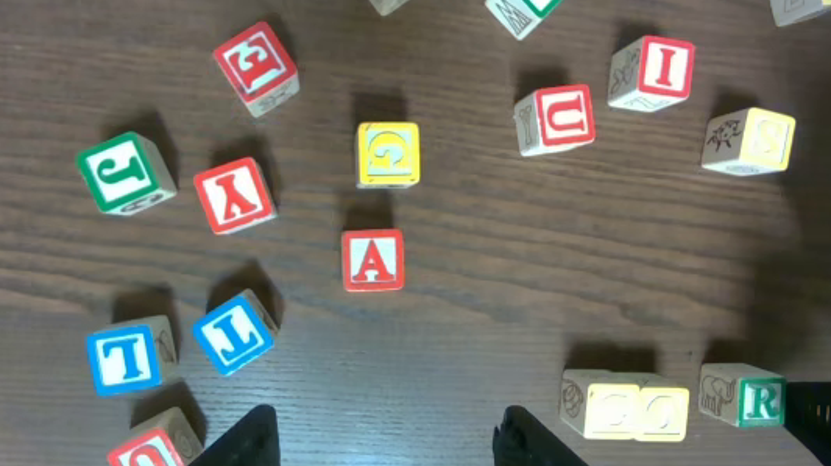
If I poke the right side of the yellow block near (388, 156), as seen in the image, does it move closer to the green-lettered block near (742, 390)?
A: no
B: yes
A: no
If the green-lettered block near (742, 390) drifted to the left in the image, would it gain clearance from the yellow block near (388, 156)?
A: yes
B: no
B: no
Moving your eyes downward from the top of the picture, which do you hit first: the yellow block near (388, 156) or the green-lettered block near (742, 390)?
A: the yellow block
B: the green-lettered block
A: the yellow block
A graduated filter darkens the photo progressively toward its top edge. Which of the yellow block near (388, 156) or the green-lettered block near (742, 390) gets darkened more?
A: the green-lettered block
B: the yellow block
B: the yellow block
